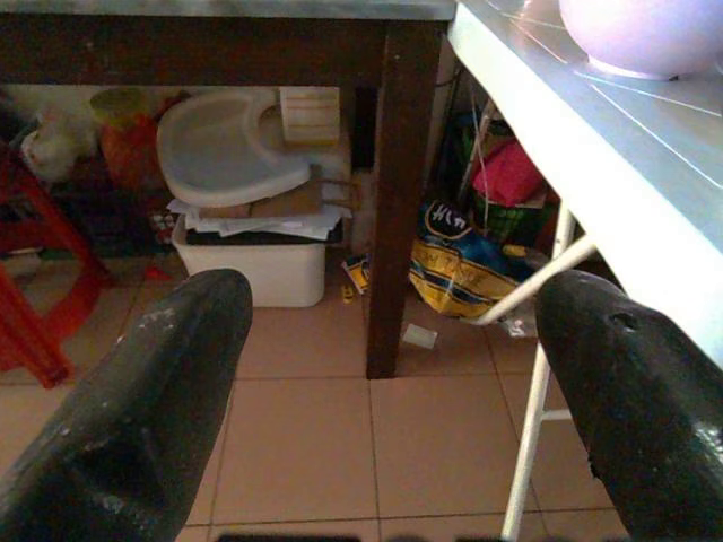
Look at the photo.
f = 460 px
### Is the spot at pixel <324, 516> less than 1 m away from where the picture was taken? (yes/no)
Yes.

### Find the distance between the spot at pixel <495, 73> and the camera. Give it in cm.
Maybe 35.5 cm.

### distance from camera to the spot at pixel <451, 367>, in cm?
I'd say 93.1 cm.

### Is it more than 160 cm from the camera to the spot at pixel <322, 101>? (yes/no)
No.

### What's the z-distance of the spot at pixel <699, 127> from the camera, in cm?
It's 24.5 cm away.

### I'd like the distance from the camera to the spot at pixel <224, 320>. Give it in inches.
3.3 in.

